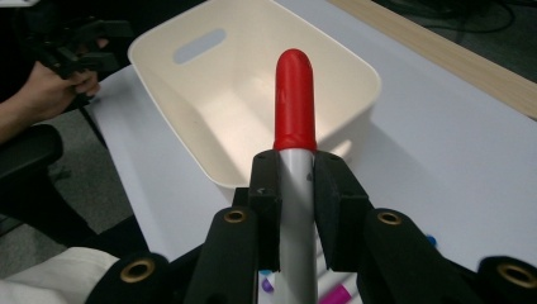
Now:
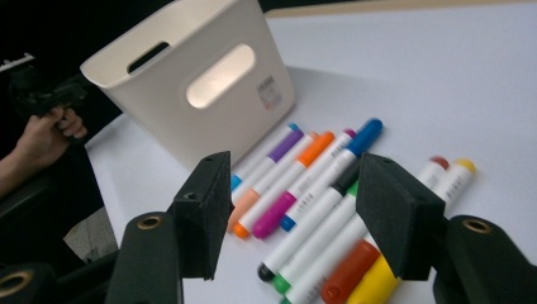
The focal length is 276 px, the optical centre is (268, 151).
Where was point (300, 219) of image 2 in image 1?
out of view
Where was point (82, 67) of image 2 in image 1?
[130, 56]
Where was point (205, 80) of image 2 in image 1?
[249, 75]
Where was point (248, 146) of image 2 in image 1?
hidden
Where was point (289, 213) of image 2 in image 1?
out of view
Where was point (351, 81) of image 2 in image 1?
[409, 163]
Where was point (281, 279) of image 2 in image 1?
out of view
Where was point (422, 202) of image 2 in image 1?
on the gripper
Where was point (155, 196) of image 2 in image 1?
[193, 219]
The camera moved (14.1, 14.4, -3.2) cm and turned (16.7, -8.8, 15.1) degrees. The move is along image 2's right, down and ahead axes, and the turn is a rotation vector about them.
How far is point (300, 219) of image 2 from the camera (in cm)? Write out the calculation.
In image 1: out of view, so can't triangulate
Depth by eye ≈ 22.5 cm
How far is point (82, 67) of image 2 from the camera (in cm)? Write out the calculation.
In image 1: (130, 56)
Lens distortion: small
Corrected for the turn = (130, 56) rotated by (-16.7, 8.8, -15.1) degrees = (176, 172)
Shift in y = 172 − 67 = 105 px
Pixels from centre = 172 − 151 = 21 px
Depth = (focal length × move down − pixels from centre × move ahead) ÷ shift = (276 × 14.4 − 21 × (-3.2)) ÷ 105 = (3974.4 − (-67.2)) ÷ 105 = 4041.6 ÷ 105 = 38.5 cm
